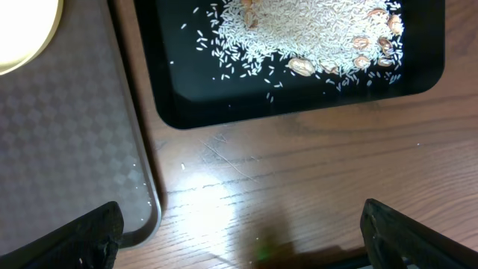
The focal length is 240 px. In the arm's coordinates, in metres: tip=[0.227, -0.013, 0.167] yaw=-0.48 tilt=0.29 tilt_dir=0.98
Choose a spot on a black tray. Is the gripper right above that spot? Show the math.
Black tray: pixel (198, 101)
Spot straight below the gripper: (232, 141)
Offset right in the picture ≈ -0.037 m
Offset up in the picture ≈ 0.045 m
Picture right, in the arm's axes = (cos(yaw), sin(yaw)) = (cos(-0.48), sin(-0.48)) = (0.887, -0.462)
Picture up, in the arm's axes = (-sin(yaw), cos(yaw)) = (0.462, 0.887)
Move = offset right × picture right + offset up × picture up = -0.037 × (0.887, -0.462) + 0.045 × (0.462, 0.887) = (-0.012, 0.057) m
New position = tip + move = (0.227, -0.013) + (-0.012, 0.057) = (0.215, 0.044) m
Distance to move = √((-0.012)² + 0.057²) = 0.058 m
Lined up (within 0.02 m)? 0.058 ≥ 0.02, so no
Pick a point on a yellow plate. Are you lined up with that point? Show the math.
Yellow plate: pixel (30, 17)
Spot straight below the gripper: (232, 141)
Offset right in the picture ≈ -0.201 m
Offset up in the picture ≈ 0.128 m
Picture right, in the arm's axes = (cos(yaw), sin(yaw)) = (cos(-0.48), sin(-0.48)) = (0.887, -0.462)
Picture up, in the arm's axes = (-sin(yaw), cos(yaw)) = (0.462, 0.887)
Move = offset right × picture right + offset up × picture up = -0.201 × (0.887, -0.462) + 0.128 × (0.462, 0.887) = (-0.119, 0.206) m
New position = tip + move = (0.227, -0.013) + (-0.119, 0.206) = (0.108, 0.193) m
Distance to move = √((-0.119)² + 0.206²) = 0.238 m
Lined up (within 0.02 m)? 0.238 ≥ 0.02, so no
